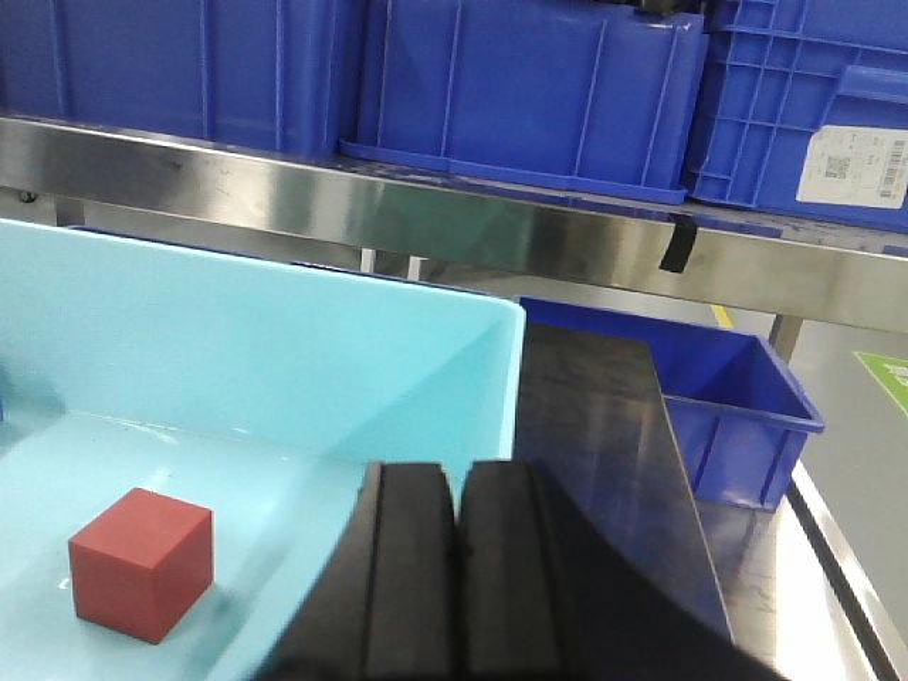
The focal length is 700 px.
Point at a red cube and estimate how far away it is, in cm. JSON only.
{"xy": [142, 563], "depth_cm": 23.5}
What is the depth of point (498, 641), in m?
0.071
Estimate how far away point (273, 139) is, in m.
0.619
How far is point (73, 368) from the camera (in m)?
0.360
